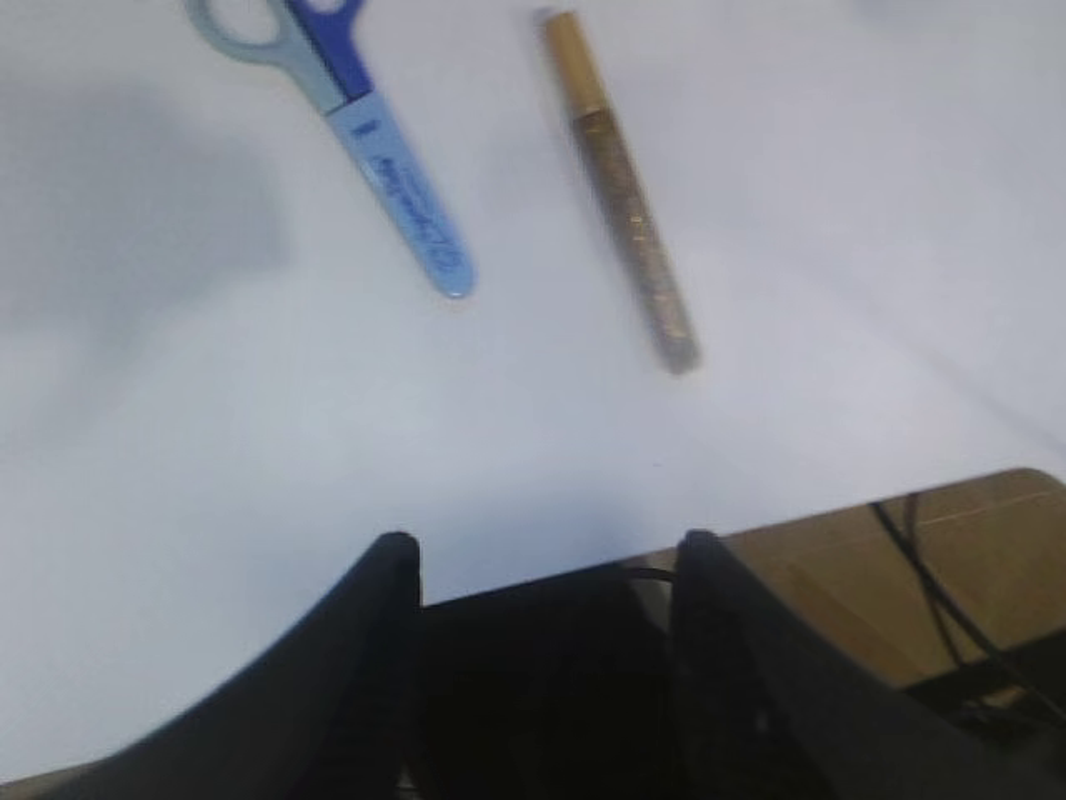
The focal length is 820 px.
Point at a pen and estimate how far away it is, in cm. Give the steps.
Location: (597, 132)
Endpoints: (600, 201), (639, 186)
Size in the image = sqrt((639 - 600)^2 + (201 - 186)^2) = 42 px
Actual size: about 1.4 cm
Distance from the camera = focal length * actual size / size in the image = 820 * 1.4 / 42 = 27.3 cm
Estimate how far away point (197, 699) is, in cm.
26.4
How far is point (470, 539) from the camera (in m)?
0.288
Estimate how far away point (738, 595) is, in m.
0.097
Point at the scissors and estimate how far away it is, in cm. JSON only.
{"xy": [312, 45], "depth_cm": 24.4}
